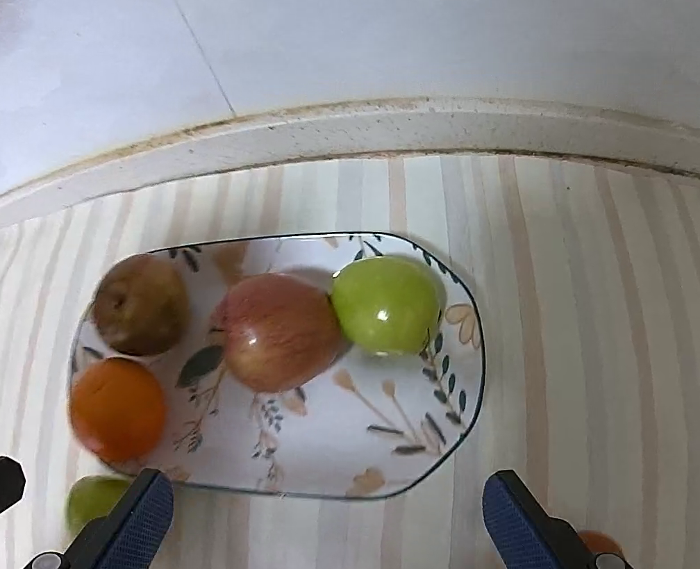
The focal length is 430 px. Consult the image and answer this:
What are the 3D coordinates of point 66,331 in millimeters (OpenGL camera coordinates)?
(-242, -31, -308)

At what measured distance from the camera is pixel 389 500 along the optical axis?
22.3 centimetres

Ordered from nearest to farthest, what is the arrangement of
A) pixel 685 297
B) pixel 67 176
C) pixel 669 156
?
pixel 685 297, pixel 669 156, pixel 67 176

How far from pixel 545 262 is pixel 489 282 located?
0.149 ft

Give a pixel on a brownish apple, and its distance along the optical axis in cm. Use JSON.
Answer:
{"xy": [140, 304], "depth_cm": 23.0}

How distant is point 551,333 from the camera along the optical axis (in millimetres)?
253

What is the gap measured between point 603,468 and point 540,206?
0.186 meters

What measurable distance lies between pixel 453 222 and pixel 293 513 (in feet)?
0.719

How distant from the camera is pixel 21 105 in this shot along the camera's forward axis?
255 millimetres

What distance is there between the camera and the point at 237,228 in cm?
32.1

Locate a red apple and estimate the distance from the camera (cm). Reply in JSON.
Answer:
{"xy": [279, 331], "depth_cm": 20.9}

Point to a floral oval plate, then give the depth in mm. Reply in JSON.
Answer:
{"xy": [385, 442], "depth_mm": 229}

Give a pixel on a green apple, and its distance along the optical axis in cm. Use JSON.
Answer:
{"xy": [387, 303], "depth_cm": 21.8}

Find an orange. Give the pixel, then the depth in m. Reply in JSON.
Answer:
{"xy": [118, 408], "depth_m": 0.211}

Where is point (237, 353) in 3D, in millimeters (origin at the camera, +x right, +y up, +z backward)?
(-56, -34, -208)

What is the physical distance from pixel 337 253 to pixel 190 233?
0.435ft

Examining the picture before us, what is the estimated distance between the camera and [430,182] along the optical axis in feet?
1.027

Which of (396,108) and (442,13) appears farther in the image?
(396,108)

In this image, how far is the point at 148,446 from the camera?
0.731ft

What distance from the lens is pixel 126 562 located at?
2.72 inches

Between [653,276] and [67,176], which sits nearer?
[653,276]

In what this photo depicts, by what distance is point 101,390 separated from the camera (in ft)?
0.698
